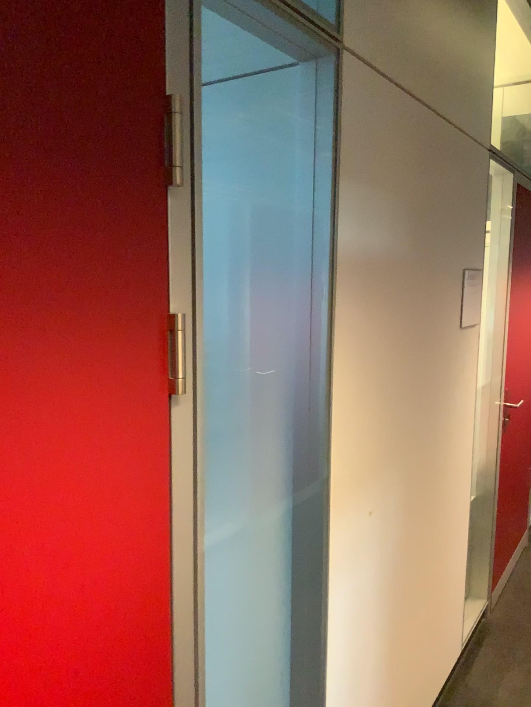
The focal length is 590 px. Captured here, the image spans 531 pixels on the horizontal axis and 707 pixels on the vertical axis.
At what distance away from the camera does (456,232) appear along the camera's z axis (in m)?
2.04

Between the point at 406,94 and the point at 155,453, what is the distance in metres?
1.22

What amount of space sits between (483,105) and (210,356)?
1539 millimetres

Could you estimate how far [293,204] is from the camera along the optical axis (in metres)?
1.33

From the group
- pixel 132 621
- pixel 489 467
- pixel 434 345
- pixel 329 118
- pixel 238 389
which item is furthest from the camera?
pixel 489 467

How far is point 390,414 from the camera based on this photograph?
5.38 feet

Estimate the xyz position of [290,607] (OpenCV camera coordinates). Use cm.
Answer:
(6, 64, 144)

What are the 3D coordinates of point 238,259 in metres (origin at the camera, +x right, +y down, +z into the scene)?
(-0.07, -0.22, 1.49)

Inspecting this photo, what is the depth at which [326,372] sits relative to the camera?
1311mm

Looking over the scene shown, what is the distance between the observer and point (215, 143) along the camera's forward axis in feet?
4.90

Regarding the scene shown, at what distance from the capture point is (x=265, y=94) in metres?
1.39

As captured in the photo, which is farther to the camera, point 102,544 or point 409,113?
point 409,113

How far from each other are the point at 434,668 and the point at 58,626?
197 cm

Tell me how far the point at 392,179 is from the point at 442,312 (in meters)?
0.62

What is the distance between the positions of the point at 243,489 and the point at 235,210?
28.7 inches

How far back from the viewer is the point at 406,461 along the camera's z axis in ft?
5.89

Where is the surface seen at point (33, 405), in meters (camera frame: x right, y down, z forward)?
(-0.27, 0.07, 0.68)

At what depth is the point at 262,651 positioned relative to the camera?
156 cm

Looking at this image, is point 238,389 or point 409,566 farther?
point 409,566

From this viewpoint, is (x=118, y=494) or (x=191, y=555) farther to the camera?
(x=191, y=555)

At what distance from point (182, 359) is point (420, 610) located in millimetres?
1591

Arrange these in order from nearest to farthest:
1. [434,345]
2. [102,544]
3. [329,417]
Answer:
[102,544]
[329,417]
[434,345]

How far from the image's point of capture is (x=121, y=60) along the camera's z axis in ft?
2.47
